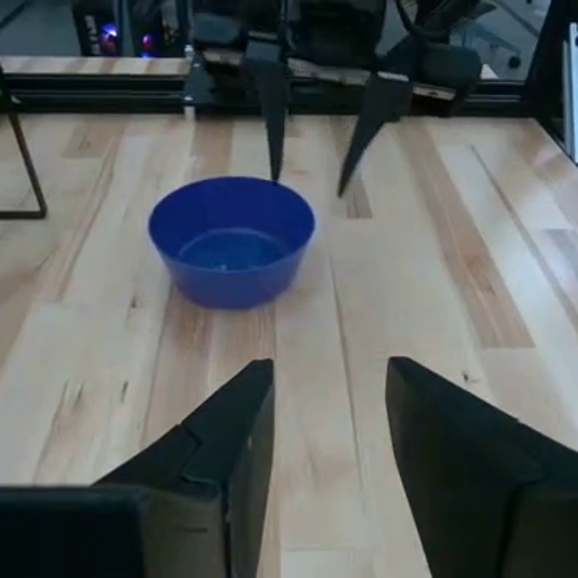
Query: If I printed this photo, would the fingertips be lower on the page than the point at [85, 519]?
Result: No
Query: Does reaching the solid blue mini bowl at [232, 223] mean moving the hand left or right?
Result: Left
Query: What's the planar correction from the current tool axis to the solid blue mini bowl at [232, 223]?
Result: Left 5.8 cm / down 3.8 cm
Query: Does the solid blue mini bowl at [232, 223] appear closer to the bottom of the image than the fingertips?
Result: No
